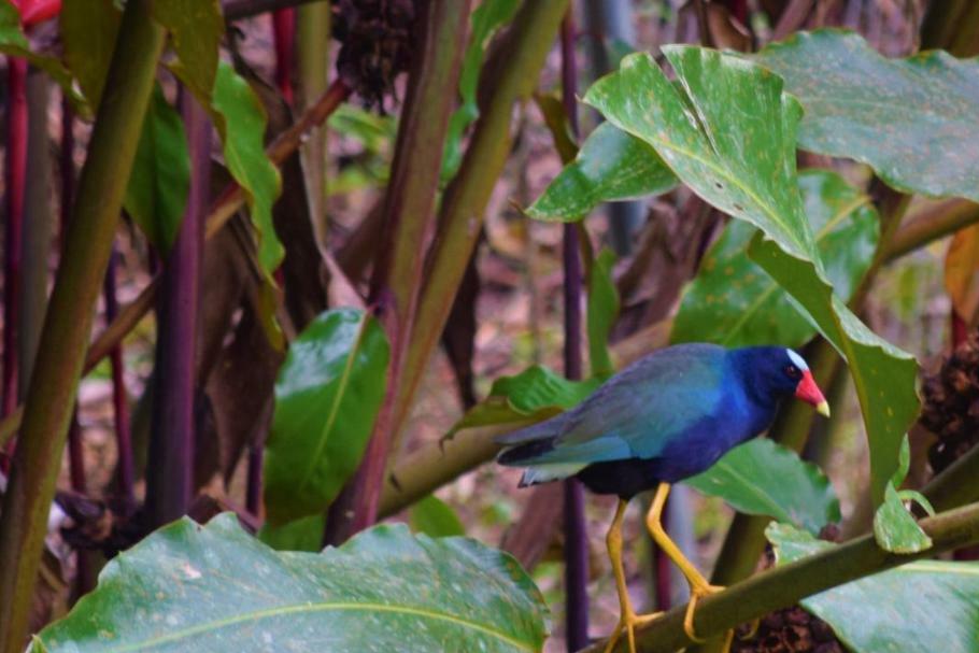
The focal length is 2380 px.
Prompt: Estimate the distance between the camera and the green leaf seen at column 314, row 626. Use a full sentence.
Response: The z-distance from the camera to the green leaf seen at column 314, row 626 is 1.63m.

